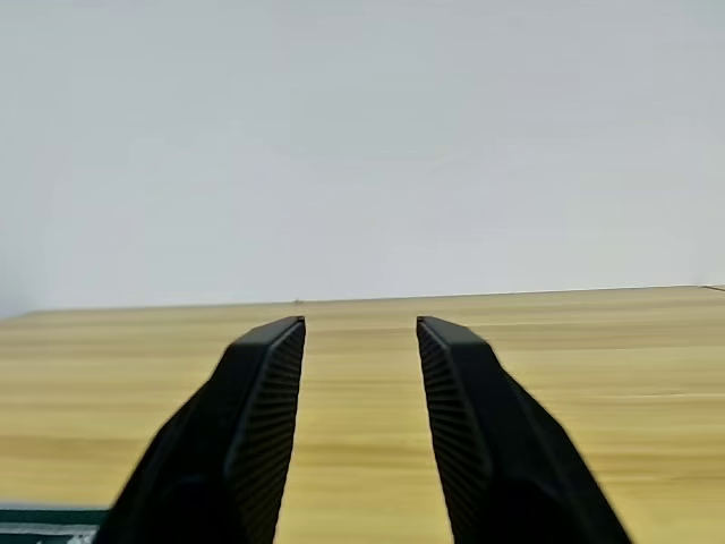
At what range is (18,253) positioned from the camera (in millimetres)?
810

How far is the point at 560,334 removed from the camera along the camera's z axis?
0.49 metres

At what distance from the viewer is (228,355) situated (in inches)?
2.85

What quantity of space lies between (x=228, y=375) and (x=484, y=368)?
0.05 metres

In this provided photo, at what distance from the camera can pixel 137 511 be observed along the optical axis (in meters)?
0.05

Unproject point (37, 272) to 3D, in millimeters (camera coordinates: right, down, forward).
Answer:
(-780, -52, 820)

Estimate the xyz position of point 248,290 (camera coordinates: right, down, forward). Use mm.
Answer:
(-259, -7, 777)

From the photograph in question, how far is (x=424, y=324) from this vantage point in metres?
0.09

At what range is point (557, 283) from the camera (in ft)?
2.29

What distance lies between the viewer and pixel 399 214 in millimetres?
701

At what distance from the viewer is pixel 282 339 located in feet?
0.26

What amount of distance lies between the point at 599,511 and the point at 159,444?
7.0 cm

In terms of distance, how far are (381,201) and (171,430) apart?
67.5 centimetres

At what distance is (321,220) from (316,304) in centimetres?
18.7

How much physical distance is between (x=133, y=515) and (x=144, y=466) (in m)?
0.01

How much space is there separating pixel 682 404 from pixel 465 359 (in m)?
0.38

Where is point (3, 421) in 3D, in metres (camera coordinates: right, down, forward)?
(-0.349, 0.123, 0.326)

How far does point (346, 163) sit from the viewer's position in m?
0.69
